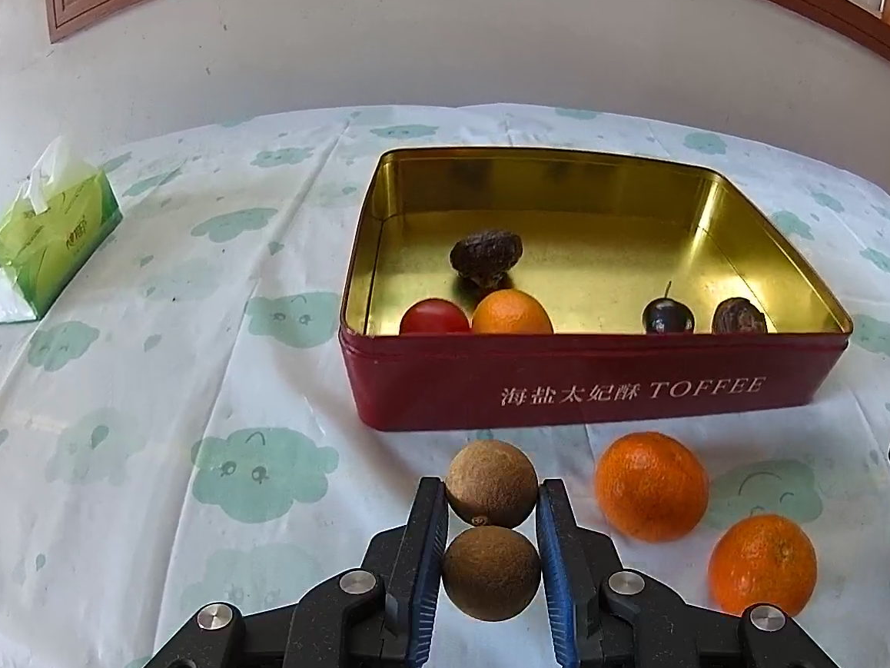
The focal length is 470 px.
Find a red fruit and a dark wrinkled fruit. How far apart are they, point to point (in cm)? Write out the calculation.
Red fruit: at (433, 315), depth: about 20.1 cm
Dark wrinkled fruit: at (484, 256), depth: about 23.9 cm
Offset across the image: about 4.1 cm
Depth offset = 23.9 - 20.1 = 3.8 cm
Straight-line distance = sqrt(offset across the image^2 + depth offset^2) = sqrt(4.1^2 + 3.8^2) = 5.6 cm
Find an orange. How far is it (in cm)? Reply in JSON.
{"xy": [650, 485], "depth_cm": 14.4}
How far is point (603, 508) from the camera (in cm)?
15.5
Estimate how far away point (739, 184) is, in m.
0.404
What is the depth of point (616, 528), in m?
0.165
